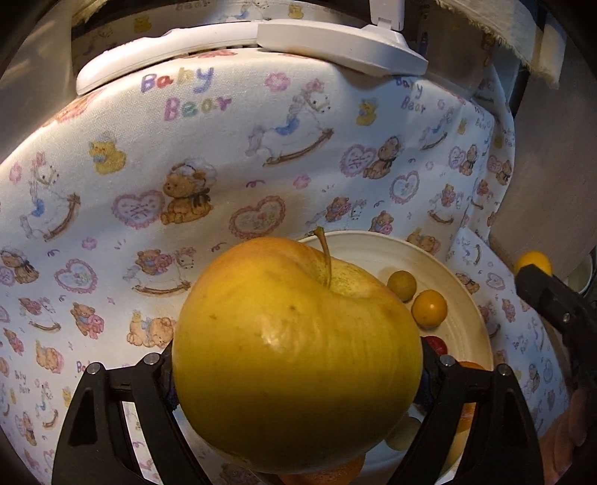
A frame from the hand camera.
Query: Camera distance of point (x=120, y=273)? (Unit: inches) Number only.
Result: 4.4
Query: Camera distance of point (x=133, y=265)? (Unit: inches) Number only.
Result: 4.5
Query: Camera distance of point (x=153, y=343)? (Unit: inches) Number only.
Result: 5.1
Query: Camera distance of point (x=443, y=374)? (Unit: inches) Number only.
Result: 2.5
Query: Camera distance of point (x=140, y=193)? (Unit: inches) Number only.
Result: 3.4
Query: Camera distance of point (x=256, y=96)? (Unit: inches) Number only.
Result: 3.1
